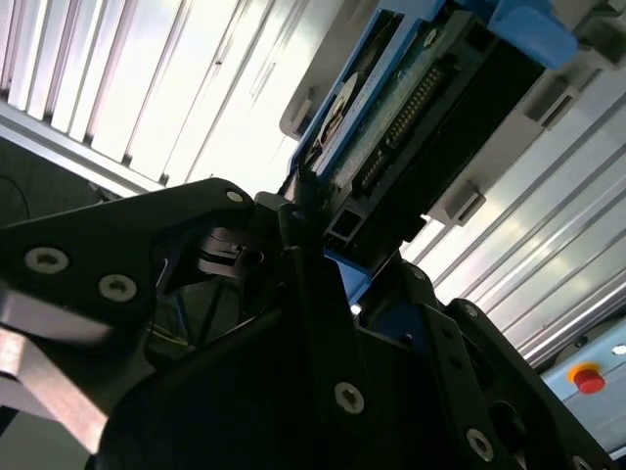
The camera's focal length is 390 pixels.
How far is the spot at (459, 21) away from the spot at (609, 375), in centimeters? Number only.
54.3
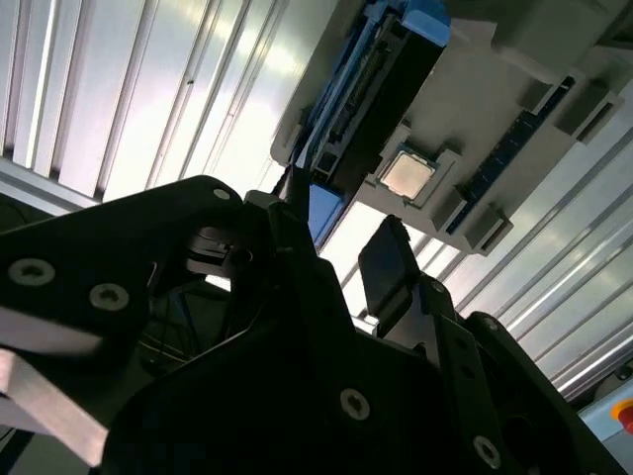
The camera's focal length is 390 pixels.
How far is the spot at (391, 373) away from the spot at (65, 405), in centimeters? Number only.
6.1
